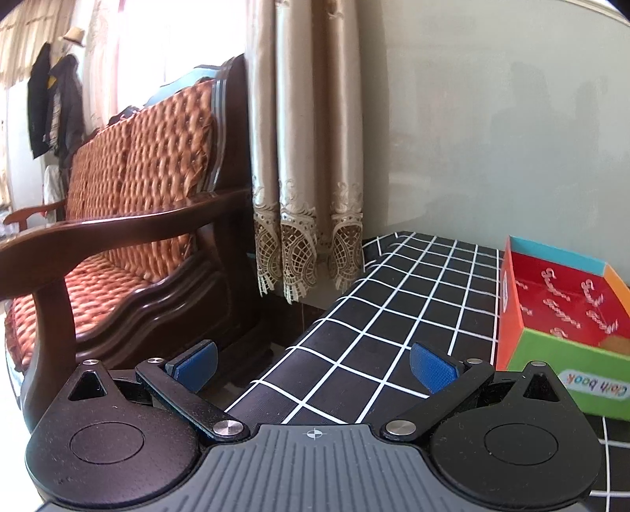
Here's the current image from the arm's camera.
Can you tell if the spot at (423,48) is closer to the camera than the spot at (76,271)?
yes
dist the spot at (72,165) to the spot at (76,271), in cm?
104.7 cm
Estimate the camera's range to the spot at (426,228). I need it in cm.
55.4 cm
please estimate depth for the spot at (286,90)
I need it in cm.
42.2 cm
